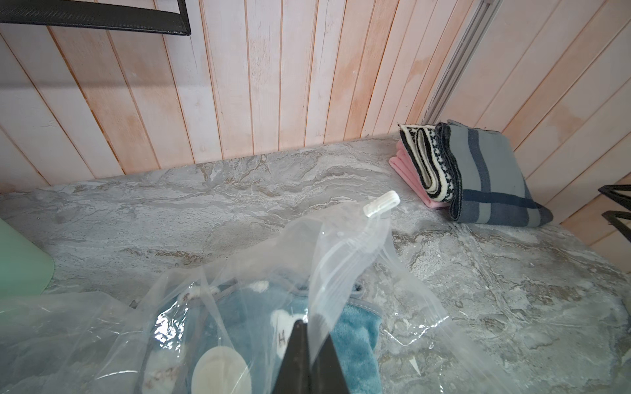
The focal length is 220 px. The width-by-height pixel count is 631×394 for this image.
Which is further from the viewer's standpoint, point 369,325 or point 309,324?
point 369,325

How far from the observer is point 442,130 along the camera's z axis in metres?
0.483

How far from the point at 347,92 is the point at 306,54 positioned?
149mm

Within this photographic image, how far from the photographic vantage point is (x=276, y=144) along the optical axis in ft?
1.879

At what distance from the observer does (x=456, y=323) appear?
12.99 inches

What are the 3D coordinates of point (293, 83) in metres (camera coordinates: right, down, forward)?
(-0.036, -0.249, 0.499)

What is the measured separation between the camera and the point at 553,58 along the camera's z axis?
1.662ft

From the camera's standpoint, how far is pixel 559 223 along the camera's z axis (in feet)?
1.818

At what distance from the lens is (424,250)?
1.357 feet

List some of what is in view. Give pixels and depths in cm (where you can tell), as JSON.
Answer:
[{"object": "black-and-white cloth", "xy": [426, 163], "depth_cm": 46.5}, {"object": "round white valve cap", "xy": [221, 370]}, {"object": "vacuum bag", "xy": [341, 259]}, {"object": "blanket", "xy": [355, 340], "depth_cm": 25.9}]

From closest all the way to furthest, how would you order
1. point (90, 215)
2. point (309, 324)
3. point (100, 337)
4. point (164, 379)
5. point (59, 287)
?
1. point (309, 324)
2. point (164, 379)
3. point (100, 337)
4. point (59, 287)
5. point (90, 215)

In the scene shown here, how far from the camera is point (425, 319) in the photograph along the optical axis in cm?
32.8

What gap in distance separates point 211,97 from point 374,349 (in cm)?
49.7

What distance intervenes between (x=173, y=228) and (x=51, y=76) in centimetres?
27.4

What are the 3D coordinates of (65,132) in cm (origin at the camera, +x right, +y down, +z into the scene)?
(-42.0, -11.2, 37.9)

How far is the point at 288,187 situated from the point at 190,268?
0.229 metres

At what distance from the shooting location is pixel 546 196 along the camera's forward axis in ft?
1.866

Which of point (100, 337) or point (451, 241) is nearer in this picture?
point (100, 337)
